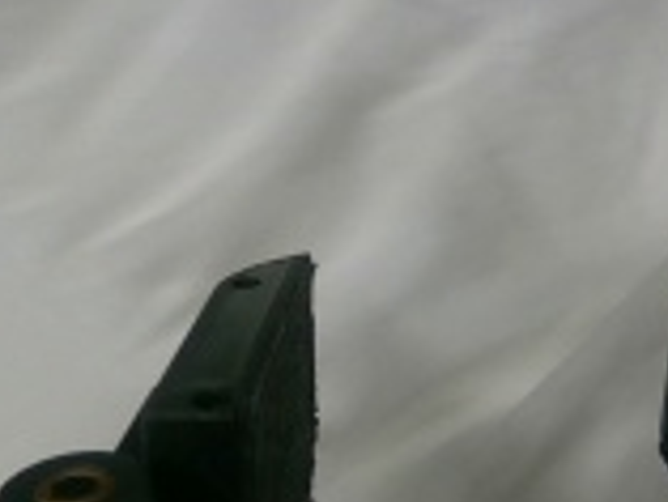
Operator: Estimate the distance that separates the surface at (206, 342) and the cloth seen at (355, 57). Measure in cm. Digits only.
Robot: 16.1
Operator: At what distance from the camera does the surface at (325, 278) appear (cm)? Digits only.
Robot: 19.3
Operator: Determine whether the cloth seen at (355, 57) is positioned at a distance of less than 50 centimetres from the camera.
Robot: yep
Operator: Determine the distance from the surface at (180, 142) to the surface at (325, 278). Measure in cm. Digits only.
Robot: 5.6
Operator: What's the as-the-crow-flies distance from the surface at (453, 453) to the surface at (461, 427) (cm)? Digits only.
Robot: 0.5
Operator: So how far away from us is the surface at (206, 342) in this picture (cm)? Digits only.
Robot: 8.5
